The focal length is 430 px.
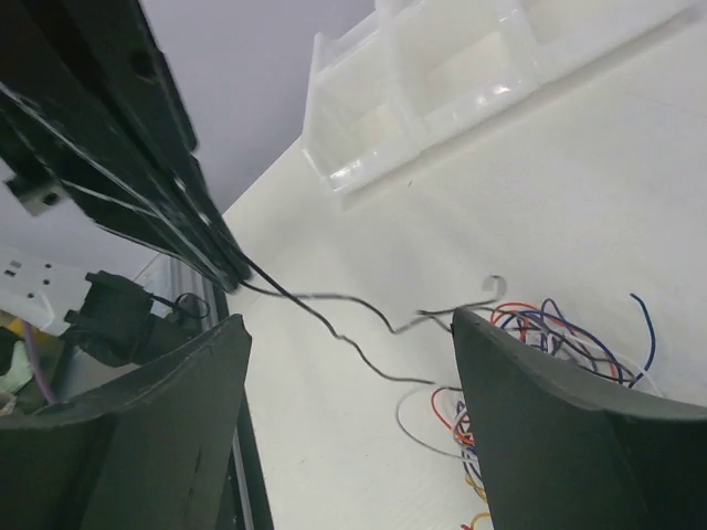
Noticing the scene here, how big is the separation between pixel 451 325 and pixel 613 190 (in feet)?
0.504

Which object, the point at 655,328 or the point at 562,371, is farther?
the point at 655,328

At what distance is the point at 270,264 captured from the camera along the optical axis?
1.831 ft

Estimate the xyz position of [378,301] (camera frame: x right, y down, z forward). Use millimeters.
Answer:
(26, 27, 409)

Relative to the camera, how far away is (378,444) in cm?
33.4

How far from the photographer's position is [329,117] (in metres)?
0.560

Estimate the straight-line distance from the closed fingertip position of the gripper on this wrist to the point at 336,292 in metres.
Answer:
0.305

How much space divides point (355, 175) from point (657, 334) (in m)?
0.322

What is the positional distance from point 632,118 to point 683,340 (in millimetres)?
187

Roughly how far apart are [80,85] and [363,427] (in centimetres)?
29.7

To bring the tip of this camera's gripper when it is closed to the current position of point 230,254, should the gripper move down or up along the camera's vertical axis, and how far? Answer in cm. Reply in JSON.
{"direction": "up", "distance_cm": 2.4}

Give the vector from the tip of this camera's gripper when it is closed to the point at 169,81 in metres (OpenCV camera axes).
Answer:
(-0.061, -0.084, 0.001)

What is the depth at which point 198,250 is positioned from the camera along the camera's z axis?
0.159 meters

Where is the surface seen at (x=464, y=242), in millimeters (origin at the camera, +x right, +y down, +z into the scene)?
(99, -27, 381)

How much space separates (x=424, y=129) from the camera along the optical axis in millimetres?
435

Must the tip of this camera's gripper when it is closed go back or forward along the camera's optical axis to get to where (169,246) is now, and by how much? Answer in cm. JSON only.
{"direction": "forward", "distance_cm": 2.2}

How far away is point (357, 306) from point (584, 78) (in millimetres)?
291

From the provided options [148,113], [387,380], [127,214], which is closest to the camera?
[148,113]

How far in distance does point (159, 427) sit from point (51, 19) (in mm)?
122

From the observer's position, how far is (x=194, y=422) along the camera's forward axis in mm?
101

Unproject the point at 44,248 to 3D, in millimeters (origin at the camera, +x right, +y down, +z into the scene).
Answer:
(-516, -41, 739)

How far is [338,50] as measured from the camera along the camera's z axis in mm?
640

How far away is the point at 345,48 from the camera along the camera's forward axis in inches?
25.40

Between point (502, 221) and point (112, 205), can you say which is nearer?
point (112, 205)

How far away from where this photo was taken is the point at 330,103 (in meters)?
0.580

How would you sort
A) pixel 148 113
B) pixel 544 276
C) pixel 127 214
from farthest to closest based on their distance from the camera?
pixel 544 276 > pixel 127 214 > pixel 148 113

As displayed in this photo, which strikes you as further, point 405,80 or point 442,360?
point 405,80
